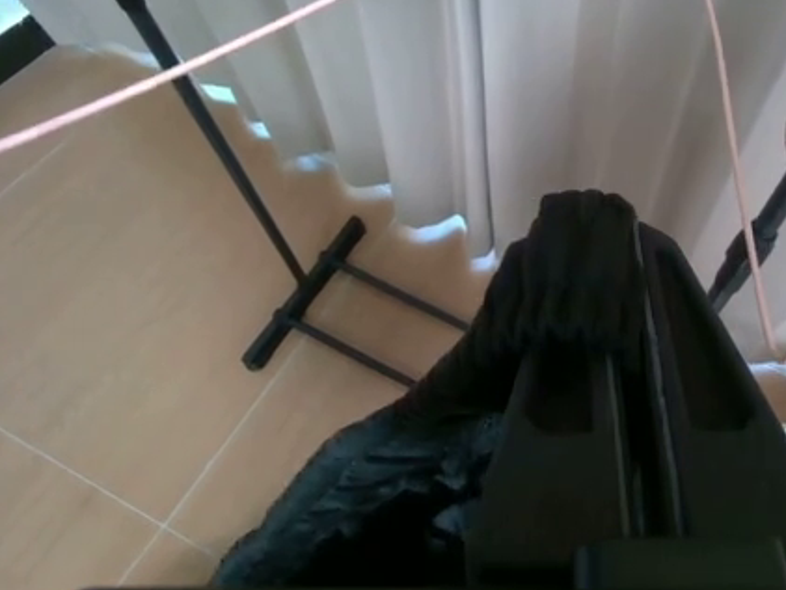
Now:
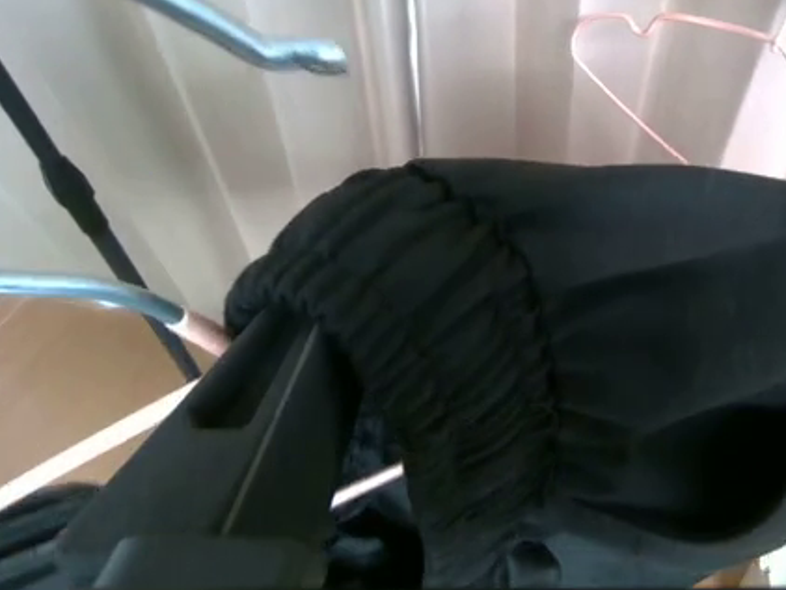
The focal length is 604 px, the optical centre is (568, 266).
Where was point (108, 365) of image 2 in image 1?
[201, 156]
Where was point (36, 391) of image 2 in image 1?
[141, 167]
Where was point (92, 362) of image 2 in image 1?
[188, 150]
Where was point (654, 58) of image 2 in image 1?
out of view
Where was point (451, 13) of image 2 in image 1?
out of view
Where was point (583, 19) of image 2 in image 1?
out of view
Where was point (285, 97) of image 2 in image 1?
out of view
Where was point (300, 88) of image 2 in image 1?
out of view
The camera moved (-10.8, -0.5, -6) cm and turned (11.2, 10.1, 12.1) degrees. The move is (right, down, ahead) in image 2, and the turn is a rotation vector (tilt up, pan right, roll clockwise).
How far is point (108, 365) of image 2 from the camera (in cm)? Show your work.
Match in image 1: (201, 156)
Lens distortion: small
Corrected for the turn = (201, 156) rotated by (-11.2, -10.1, -12.1) degrees = (34, 370)
Shift in x = 34 - 108 = -74 px
Pixels from centre = 34 - 568 = -534 px
Depth = (focal length × move right - pixels from centre × move ahead) / shift = (604 × (-10.8) - (-534) × (-6)) / (-74) = (-6523.2 - 3204) / (-74) = -9727.2 / (-74) = 131.4 cm
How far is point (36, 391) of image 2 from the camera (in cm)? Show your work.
Match in image 1: (141, 167)
Lens distortion: too large to triangulate
Estimated depth ≈ 127.5 cm
